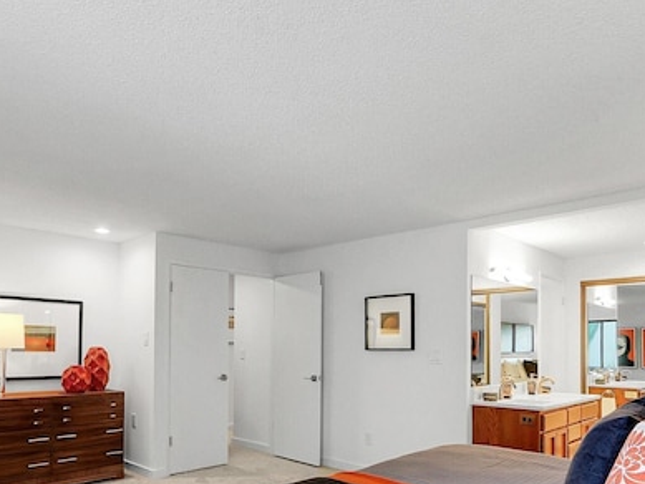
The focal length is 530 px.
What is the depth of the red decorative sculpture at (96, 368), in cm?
485.2
